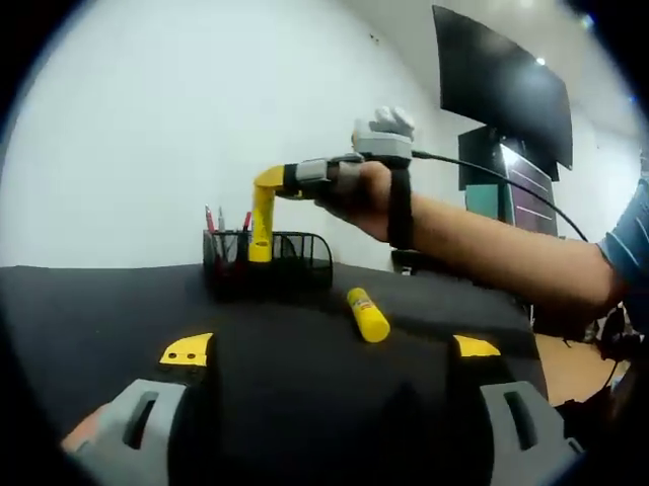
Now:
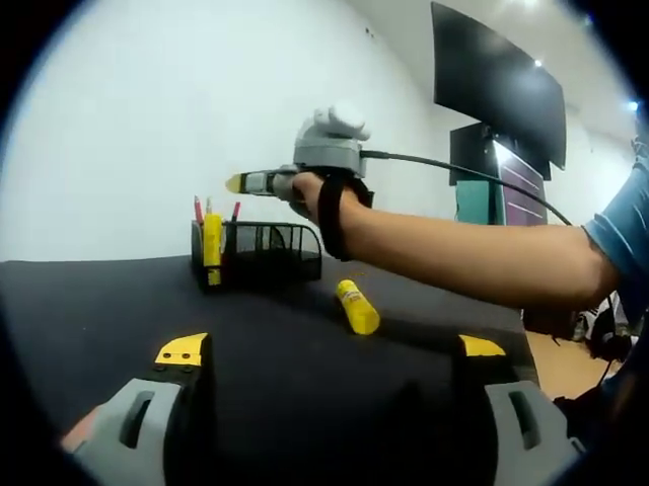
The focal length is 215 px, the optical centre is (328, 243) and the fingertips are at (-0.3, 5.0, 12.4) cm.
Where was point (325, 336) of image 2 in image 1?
[334, 342]
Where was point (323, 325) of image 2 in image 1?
[333, 332]
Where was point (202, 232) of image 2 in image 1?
[214, 241]
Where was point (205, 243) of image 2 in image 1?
[217, 251]
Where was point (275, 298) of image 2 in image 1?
[285, 306]
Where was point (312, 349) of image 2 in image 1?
[321, 355]
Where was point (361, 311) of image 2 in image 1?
[371, 319]
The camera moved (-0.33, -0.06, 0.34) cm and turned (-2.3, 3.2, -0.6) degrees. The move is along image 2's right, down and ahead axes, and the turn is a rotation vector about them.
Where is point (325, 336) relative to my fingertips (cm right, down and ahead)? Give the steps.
In image 1: (334, 342)
Lens distortion: small
With the camera's turn undone = (334, 342) rotated by (2.3, -3.2, 0.6) degrees = (321, 332)
Parallax in x = 321 - 325 = -4 px, too small to triangulate
Estimated depth: about 19.8 cm
Right of the camera: about -0.4 cm
Down from the camera: about 9.2 cm
From the fingertips = (right, down, depth) - fingertips = (-0.4, 9.2, 19.8) - (-0.3, 5.0, 12.4) = (-0.1, 4.2, 7.4) cm
Between the fingers? no
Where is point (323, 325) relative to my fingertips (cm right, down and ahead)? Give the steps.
In image 1: (333, 332)
Lens distortion: small
With the camera's turn undone = (333, 332) rotated by (2.3, -3.2, 0.6) degrees = (320, 322)
Parallax in x = 320 - 323 = -3 px, too small to triangulate
Estimated depth: about 22.1 cm
Right of the camera: about -0.5 cm
Down from the camera: about 8.9 cm
From the fingertips = (right, down, depth) - fingertips = (-0.5, 8.9, 22.1) - (-0.3, 5.0, 12.4) = (-0.2, 3.9, 9.7) cm
Between the fingers? no
